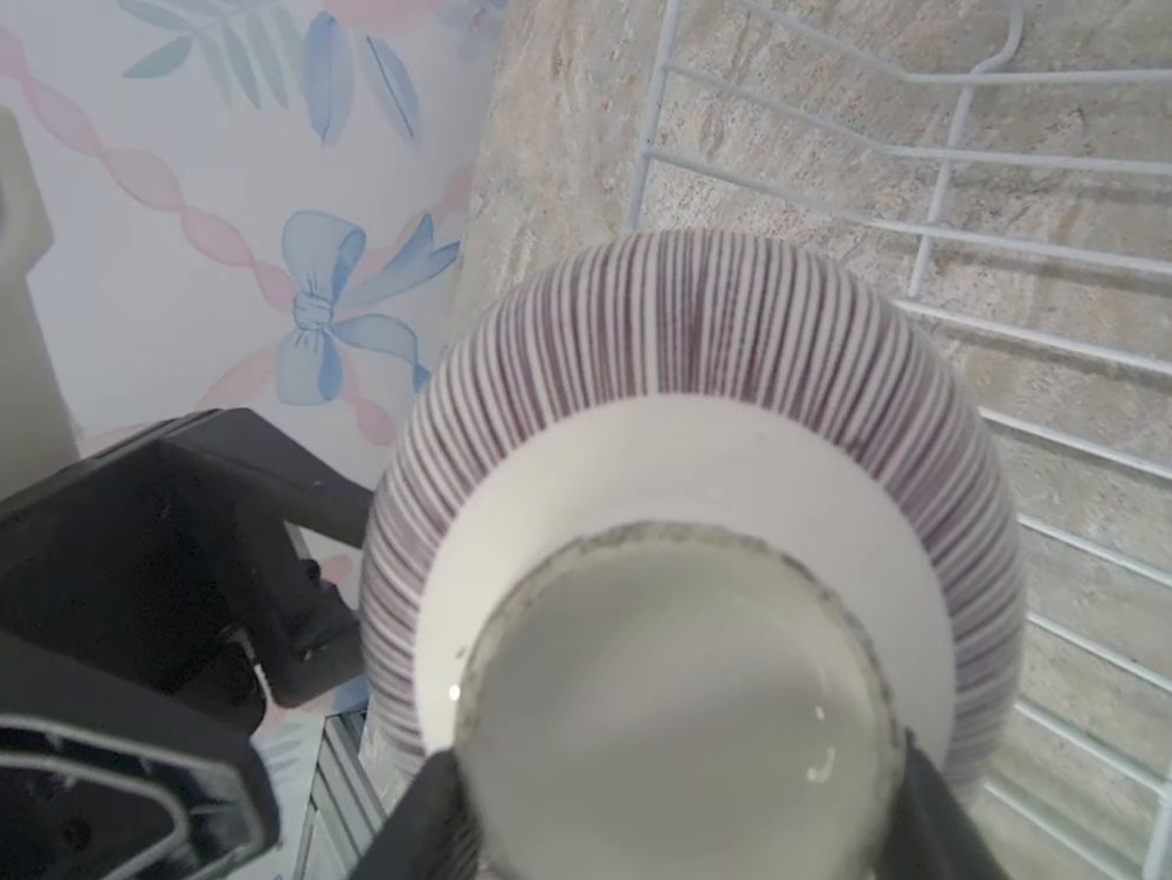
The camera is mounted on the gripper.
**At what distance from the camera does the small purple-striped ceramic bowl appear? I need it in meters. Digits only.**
0.084

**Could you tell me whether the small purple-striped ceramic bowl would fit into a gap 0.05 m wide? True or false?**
False.

